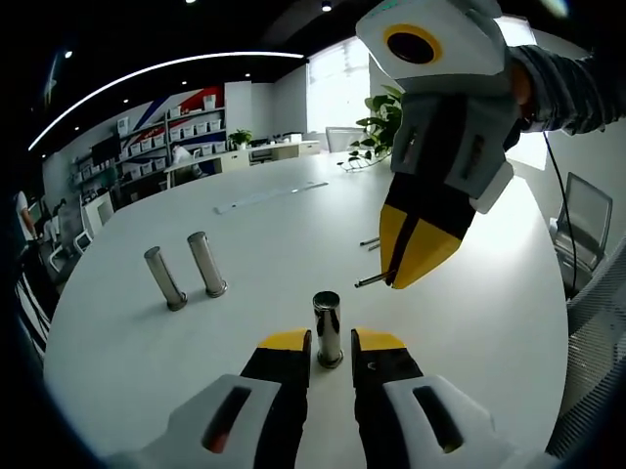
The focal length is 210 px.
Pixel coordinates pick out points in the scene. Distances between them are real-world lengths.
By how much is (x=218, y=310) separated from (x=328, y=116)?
13.485ft

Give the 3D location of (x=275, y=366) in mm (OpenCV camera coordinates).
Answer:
(-20, 51, 69)

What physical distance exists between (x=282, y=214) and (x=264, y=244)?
0.11 m

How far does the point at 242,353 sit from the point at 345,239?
193mm

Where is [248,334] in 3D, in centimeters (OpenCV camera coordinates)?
(-6.3, 7.8, 14.8)

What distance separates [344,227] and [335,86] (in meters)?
3.92

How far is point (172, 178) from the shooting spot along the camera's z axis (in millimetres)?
2678

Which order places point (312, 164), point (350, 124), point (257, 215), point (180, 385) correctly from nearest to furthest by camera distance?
point (180, 385) < point (257, 215) < point (312, 164) < point (350, 124)

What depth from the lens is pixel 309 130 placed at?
4055mm

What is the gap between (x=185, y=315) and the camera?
0.518 feet

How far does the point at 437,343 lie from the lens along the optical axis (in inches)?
5.16

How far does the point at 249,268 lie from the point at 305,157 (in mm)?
994

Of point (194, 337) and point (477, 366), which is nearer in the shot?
point (477, 366)

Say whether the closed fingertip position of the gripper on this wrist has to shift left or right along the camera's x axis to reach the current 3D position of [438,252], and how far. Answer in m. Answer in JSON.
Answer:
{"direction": "right", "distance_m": 0.054}

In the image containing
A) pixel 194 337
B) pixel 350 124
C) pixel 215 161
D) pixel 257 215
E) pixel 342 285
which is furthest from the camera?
pixel 350 124

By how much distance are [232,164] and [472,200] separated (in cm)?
298.5

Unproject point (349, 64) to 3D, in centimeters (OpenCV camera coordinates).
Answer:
(40.2, -298.9, 261.2)

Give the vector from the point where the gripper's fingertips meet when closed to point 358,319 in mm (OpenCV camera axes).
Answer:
(23, 9, 46)

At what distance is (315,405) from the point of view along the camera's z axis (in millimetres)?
98

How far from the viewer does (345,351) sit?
0.14 m

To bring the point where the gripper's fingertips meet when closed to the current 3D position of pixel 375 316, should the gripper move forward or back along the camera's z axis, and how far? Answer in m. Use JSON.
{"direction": "forward", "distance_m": 0.048}

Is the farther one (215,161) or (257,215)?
(215,161)

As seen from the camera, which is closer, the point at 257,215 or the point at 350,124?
the point at 257,215

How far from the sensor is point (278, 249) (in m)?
0.26

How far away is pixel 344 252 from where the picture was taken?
252 millimetres

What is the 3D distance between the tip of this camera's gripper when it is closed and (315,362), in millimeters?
33

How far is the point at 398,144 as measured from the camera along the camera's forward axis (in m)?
0.12
